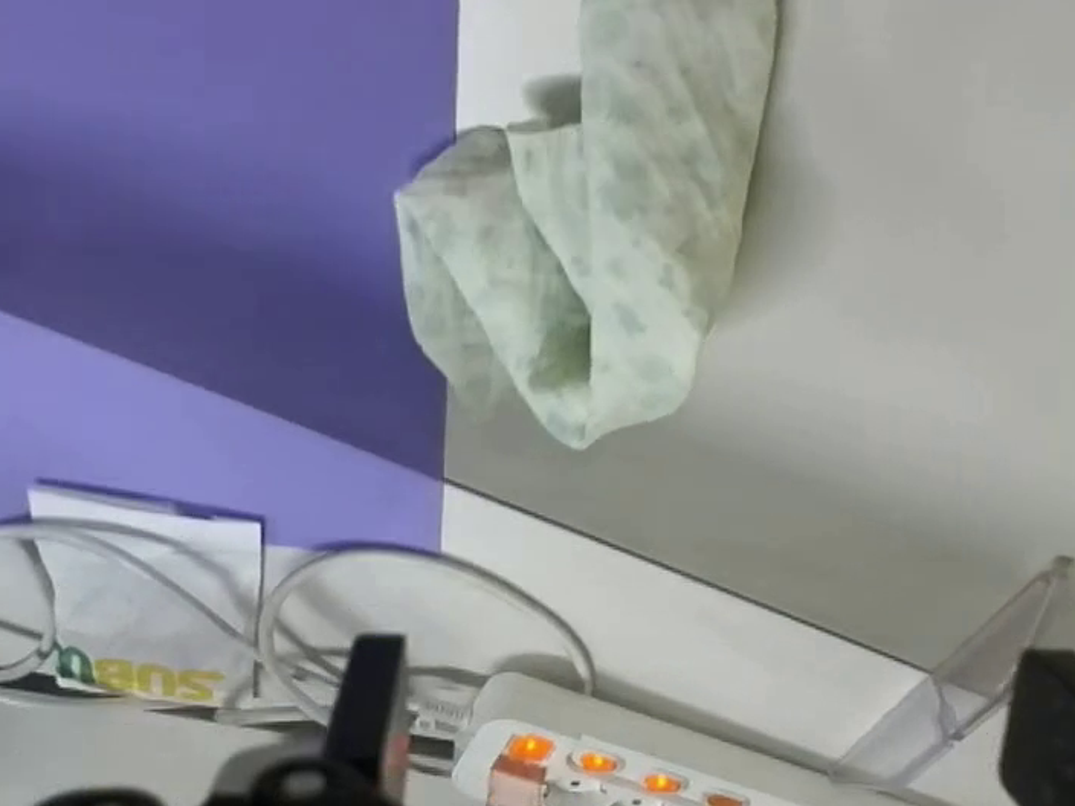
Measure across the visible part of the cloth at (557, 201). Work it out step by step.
True size ≈ 13.1 cm
Endpoints: (419, 175), (740, 236)
Size in pixels = sqrt((740 - 419)^2 + (236 - 175)^2) = 327 px
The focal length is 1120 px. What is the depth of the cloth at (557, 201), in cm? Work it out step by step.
Distance from the camera = focal length * true size / size in pixels = 1120 * 13.1 / 327 = 44.9 cm
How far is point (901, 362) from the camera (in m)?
0.522
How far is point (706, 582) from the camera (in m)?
0.617
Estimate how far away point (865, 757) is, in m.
0.691
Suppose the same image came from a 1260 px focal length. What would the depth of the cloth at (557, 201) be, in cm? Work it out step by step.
Distance from the camera = focal length * true size / size in pixels = 1260 * 13.1 / 327 = 50.5 cm
